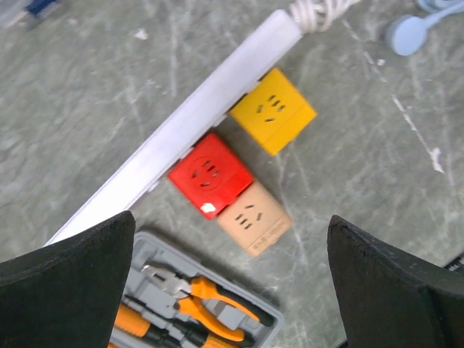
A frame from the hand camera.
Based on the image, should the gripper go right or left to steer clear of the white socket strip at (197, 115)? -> Right
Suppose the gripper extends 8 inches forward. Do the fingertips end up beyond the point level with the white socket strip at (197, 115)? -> Yes
